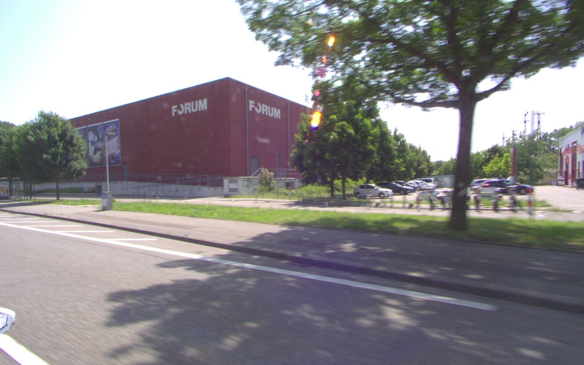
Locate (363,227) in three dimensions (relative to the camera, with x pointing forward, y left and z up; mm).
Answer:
(9401, -2166, -1288)

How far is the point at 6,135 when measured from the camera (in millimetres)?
37579

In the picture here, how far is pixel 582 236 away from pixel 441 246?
10.2 feet

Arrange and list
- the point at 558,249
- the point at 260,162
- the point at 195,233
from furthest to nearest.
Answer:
1. the point at 260,162
2. the point at 195,233
3. the point at 558,249

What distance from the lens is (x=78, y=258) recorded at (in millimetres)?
6947

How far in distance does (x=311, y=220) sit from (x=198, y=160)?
2808 cm

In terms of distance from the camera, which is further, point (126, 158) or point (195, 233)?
point (126, 158)

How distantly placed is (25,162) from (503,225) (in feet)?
119

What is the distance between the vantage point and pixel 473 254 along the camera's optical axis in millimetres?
6339

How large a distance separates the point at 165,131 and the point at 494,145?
199 ft

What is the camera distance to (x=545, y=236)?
733cm

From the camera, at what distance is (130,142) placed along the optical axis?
43803 mm

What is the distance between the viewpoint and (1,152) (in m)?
37.0

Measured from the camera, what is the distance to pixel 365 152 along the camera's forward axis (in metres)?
21.1

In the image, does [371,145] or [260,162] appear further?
[260,162]

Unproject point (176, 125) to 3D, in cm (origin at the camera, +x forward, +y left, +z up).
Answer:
(3827, 1398, 660)

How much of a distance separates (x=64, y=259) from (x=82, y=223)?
8.55 meters

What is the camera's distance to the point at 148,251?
304 inches

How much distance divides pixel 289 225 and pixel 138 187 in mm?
35288

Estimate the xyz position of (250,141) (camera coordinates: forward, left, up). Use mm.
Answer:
(36162, 4735, 4551)

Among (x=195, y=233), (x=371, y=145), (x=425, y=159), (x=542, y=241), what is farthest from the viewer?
(x=425, y=159)

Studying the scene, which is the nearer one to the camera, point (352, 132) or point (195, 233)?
point (195, 233)

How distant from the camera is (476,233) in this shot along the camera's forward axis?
771 centimetres
